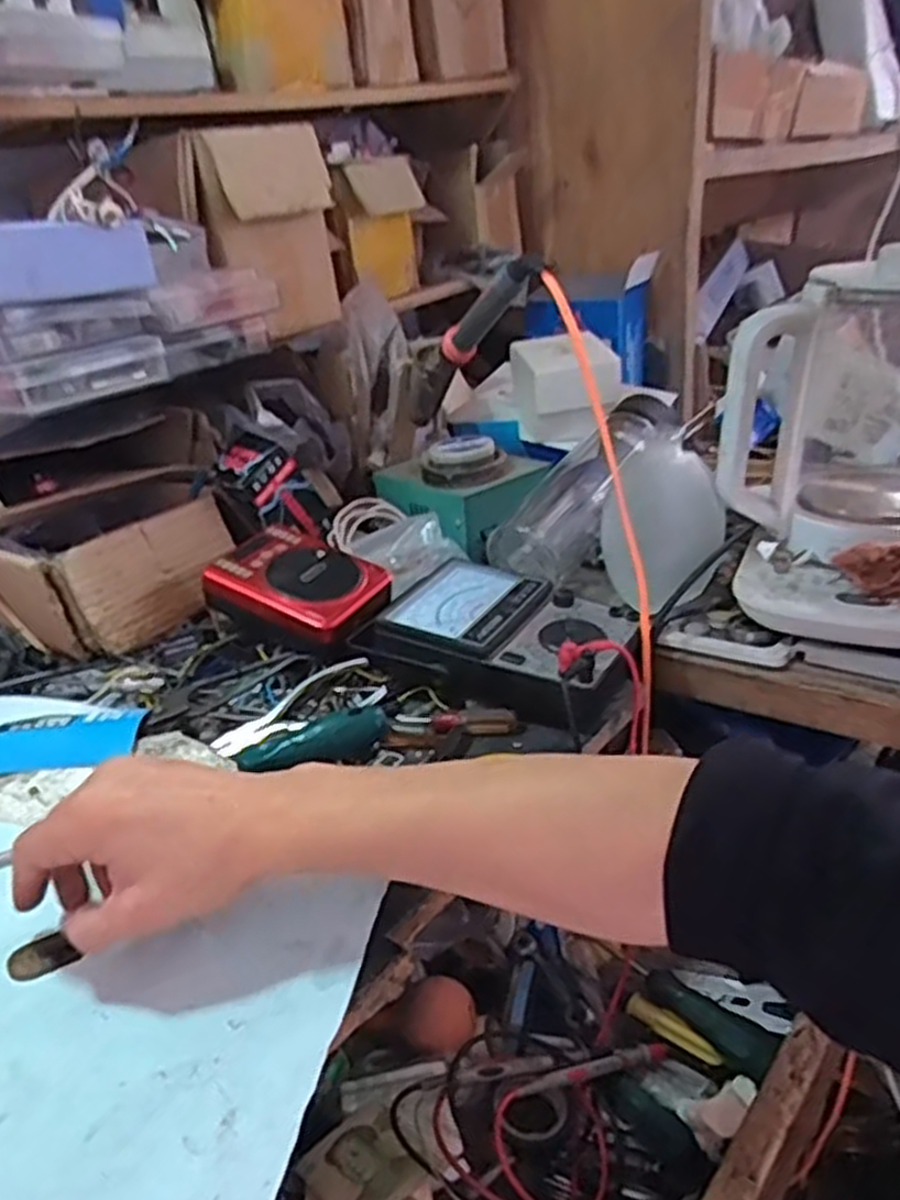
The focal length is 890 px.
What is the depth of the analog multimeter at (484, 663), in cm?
62.8
